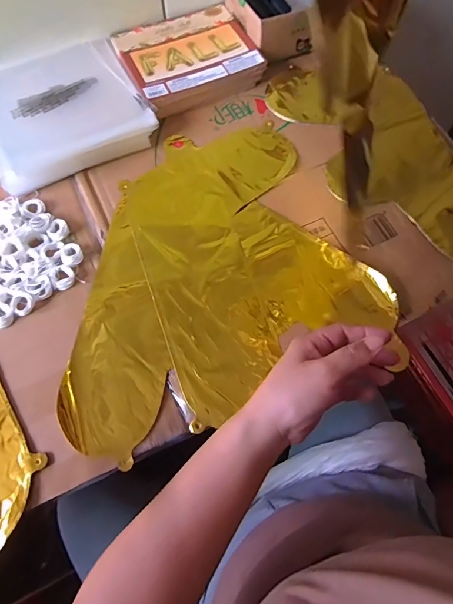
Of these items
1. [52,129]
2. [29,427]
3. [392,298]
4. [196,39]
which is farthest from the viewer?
[196,39]

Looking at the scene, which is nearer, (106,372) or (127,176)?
(106,372)

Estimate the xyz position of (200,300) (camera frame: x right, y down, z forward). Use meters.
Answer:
(-0.031, -0.002, 0.467)

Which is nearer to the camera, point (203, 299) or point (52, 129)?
point (203, 299)

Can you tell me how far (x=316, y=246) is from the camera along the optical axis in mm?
494

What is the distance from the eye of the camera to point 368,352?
307mm

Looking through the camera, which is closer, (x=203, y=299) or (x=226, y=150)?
(x=203, y=299)

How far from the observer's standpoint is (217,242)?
0.498 m

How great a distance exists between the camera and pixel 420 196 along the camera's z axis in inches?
22.70

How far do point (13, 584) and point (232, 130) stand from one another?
3.242 feet

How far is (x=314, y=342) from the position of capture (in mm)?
330

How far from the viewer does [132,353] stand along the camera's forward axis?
446 millimetres

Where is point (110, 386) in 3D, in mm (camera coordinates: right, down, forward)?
(-128, 94, 429)

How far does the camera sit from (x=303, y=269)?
1.603 feet

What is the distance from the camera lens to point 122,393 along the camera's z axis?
42.7cm

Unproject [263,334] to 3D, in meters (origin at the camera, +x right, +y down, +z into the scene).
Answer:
(0.044, 0.038, 0.454)

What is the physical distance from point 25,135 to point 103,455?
1.450ft

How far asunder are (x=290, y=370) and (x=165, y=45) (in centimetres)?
56.5

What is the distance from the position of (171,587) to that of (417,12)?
1.502 meters

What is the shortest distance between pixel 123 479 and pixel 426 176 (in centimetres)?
68.2

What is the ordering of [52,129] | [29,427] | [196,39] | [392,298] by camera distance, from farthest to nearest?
[196,39]
[52,129]
[392,298]
[29,427]

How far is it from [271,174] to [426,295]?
259mm

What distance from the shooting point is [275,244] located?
501 millimetres
